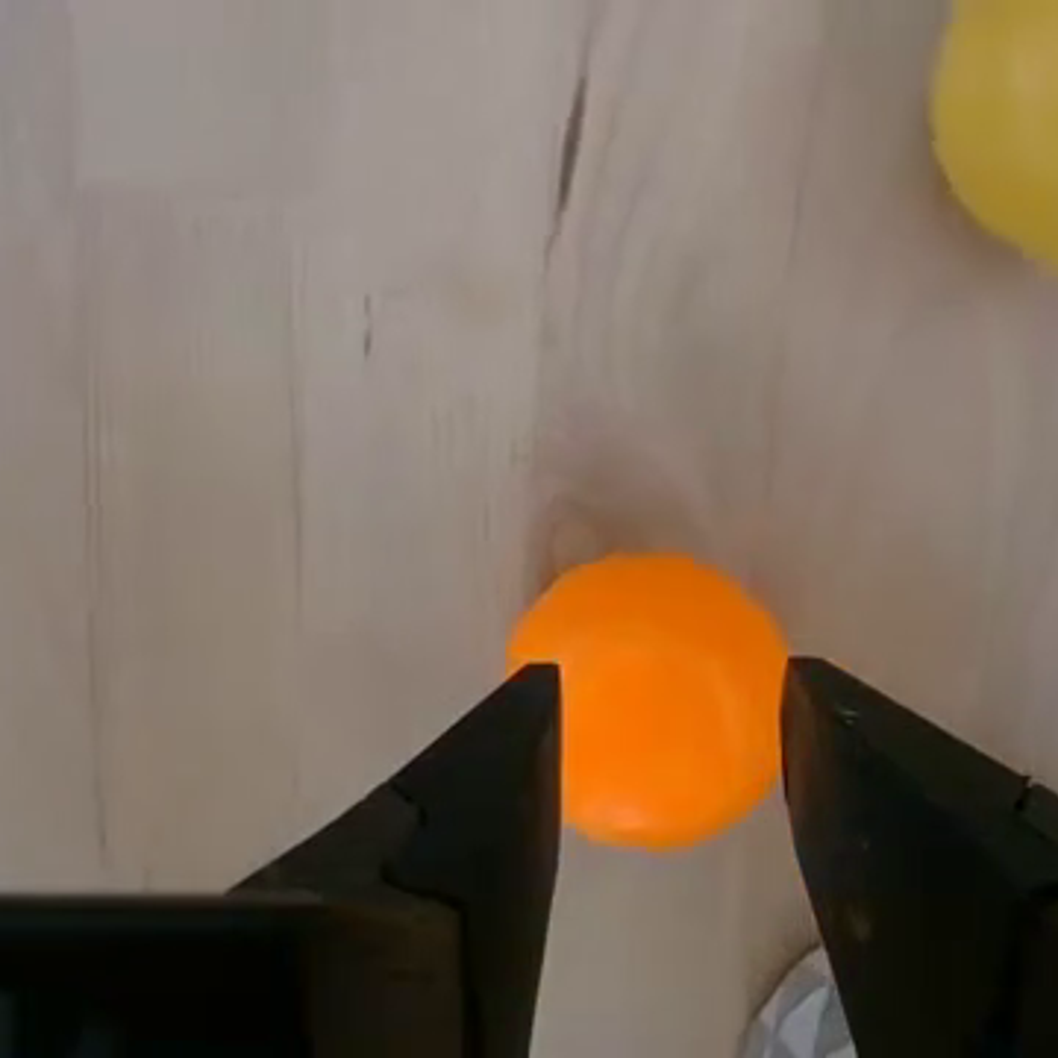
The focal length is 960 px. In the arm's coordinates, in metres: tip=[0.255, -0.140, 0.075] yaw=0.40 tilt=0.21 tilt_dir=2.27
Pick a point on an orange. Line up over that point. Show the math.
Orange: at (648, 697)
Going straight down, the gripper lands at: (643, 612)
Gap right in the image: about 0.000 m
Gap up in the image: about -0.012 m
Image right, in the arm's axes = (cos(yaw), sin(yaw)) = (cos(0.40), sin(0.40)) = (0.921, 0.389)
Image up, in the arm's axes = (-sin(yaw), cos(yaw)) = (-0.389, 0.921)
Move = gap right * image right + gap up * image up = 0.000 * (0.921, 0.389) + (-0.012) * (-0.389, 0.921) = (0.005, -0.011) m
Target = tip + move = (0.255, -0.140) + (0.005, -0.011) = (0.260, -0.151) m
Length of the move = sqrt(0.005^2 + (-0.011)^2) = 0.012 m
Lined up already (within 0.02 m)? 0.012 < 0.02, so yes
